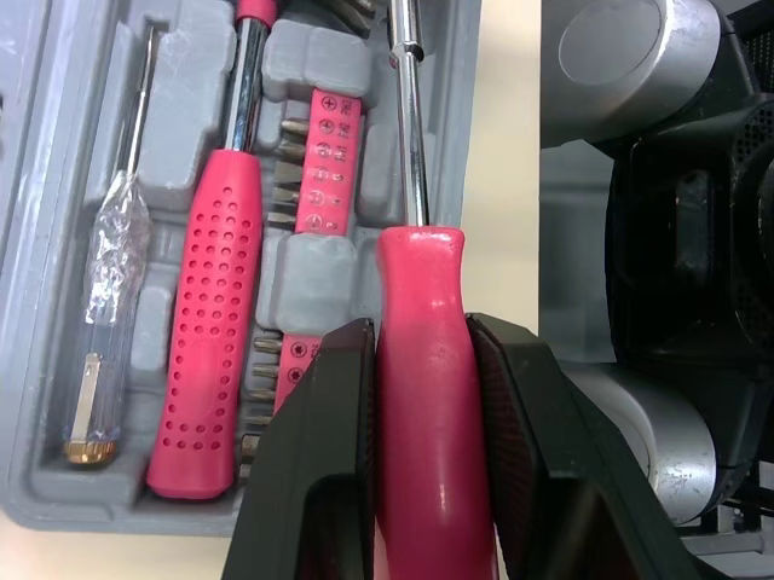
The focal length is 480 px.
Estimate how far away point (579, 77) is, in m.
0.272
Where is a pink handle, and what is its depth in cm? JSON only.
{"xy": [433, 516], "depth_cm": 7.2}
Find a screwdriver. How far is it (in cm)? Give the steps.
Position in the image: (191, 459)
Opposite edges: (186, 243), (258, 255)
Apparent span = sqrt((258 - 186)^2 + (255 - 243)^2) = 73 px
Real span ≈ 2.1 cm
Depth = focal length * real span / apparent span = 480 * 2.1 / 73 = 13.8 cm
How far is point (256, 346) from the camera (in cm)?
14.5
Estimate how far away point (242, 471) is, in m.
0.143
